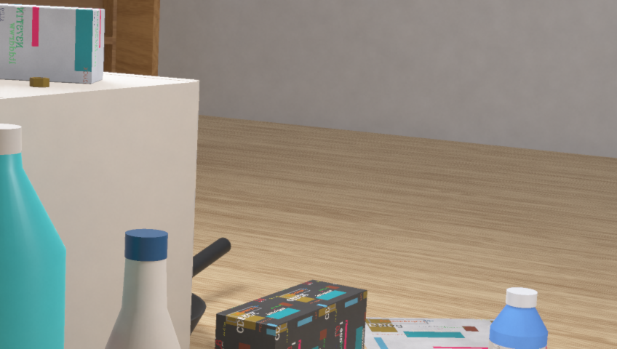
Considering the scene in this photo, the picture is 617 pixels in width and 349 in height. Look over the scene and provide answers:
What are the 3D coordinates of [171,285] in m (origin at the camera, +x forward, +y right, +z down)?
(1.018, -0.119, 0.097)

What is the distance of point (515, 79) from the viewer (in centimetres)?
341.9

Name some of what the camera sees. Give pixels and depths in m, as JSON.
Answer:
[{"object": "bottle", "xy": [519, 323], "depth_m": 1.136}]

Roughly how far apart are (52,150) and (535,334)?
53.0cm

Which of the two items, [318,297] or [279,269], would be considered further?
[279,269]

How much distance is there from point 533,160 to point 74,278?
2.42 m

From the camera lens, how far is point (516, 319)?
1138mm

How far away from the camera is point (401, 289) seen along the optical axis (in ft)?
5.43

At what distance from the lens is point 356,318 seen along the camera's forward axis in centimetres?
121.2

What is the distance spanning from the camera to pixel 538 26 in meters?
3.37

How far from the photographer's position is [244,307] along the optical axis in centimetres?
113.2

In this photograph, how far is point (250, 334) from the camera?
42.83 inches

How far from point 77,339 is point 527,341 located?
45.7 cm

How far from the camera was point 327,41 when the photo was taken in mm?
3671

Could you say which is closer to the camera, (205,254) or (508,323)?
(508,323)

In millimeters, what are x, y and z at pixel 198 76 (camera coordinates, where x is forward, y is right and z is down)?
(3893, -367, -326)

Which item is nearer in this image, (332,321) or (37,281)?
(37,281)

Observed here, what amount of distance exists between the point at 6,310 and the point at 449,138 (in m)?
2.89
